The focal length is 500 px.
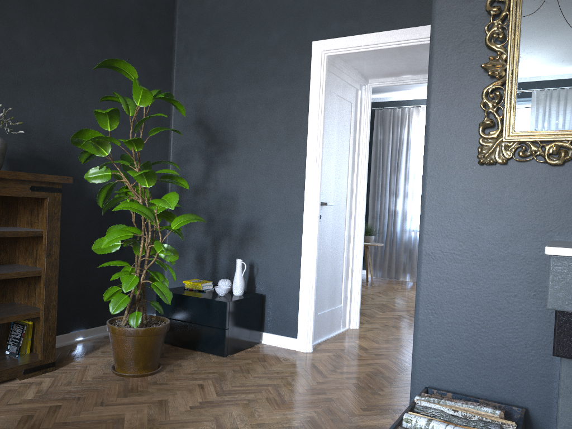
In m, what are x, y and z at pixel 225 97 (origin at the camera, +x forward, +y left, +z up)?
(4.05, 0.49, 1.02)

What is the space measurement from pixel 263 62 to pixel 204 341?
7.09ft

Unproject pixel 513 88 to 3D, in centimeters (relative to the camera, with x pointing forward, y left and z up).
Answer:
(192, -88, 52)

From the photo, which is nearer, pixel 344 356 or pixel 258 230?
pixel 344 356

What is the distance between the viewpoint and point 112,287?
3.05m

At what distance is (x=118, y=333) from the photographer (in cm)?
289

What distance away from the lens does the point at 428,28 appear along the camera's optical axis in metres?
3.20

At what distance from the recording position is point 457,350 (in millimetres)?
2051

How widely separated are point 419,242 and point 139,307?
5.81ft

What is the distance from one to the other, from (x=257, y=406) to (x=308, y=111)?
2.11 meters

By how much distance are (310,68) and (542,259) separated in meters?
2.33

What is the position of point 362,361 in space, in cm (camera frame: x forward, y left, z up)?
(349, -54, -98)

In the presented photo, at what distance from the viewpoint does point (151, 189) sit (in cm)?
416

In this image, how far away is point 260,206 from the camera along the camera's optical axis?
153 inches

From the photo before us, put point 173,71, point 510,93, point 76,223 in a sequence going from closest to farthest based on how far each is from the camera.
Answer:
point 510,93
point 76,223
point 173,71

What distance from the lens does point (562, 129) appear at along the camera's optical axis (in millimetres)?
1848

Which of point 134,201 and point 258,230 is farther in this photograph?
point 258,230

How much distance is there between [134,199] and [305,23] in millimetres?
1809

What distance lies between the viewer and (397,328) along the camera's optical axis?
4.55 meters

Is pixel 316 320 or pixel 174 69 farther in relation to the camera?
pixel 174 69

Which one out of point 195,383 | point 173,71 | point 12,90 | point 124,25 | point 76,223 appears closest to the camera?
point 195,383

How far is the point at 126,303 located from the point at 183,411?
2.38 ft

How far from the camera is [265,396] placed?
2.74 meters
